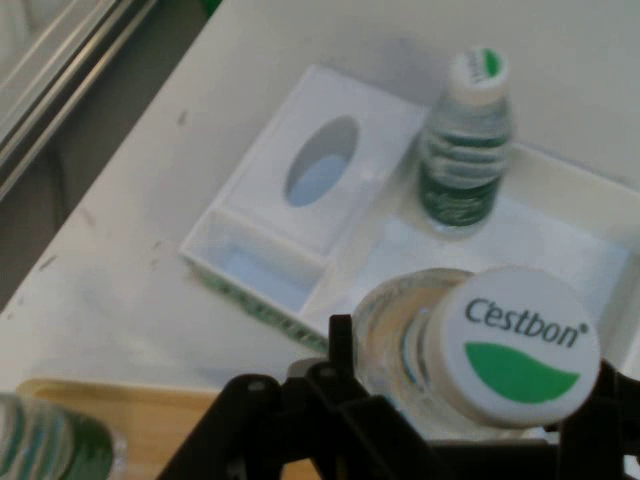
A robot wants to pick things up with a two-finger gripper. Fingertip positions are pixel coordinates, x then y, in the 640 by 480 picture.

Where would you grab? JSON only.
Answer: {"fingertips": [[416, 117], [535, 97]]}

